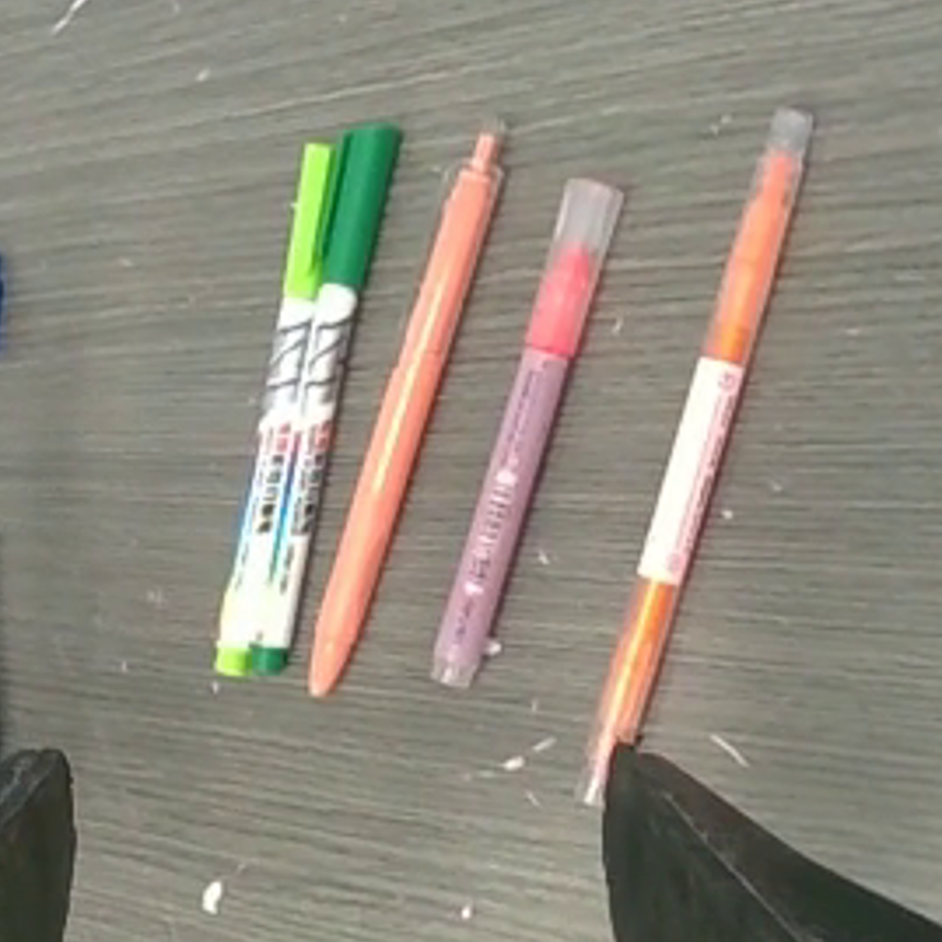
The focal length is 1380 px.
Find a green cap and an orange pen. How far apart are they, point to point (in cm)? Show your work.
Green cap: pixel (369, 152), depth ≈ 34.2 cm
Orange pen: pixel (688, 488), depth ≈ 29.4 cm
Gap across the image ≈ 11.1 cm
Depth gap = 34.2 − 29.4 = 4.8 cm
Straight-line distance = √(gap across the image² + depth gap²) = √(11.1² + 4.8²) = 12.1 cm
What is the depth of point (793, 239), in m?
0.290
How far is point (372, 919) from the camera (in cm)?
34.6
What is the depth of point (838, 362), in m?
0.284
